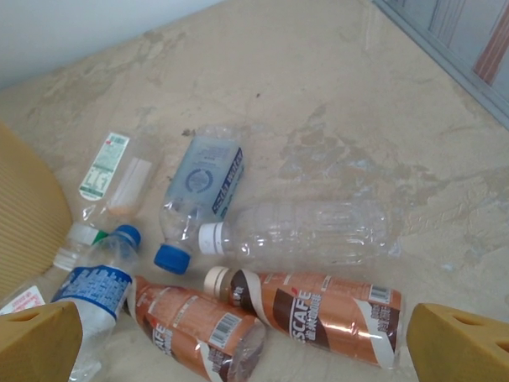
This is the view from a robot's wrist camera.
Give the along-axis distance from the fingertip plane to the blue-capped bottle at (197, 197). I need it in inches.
around 8.6 inches

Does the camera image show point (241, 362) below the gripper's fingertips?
yes

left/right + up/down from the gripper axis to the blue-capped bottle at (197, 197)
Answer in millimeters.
46 millimeters to the left; 70 millimeters down

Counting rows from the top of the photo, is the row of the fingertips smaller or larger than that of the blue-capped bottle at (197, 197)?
larger

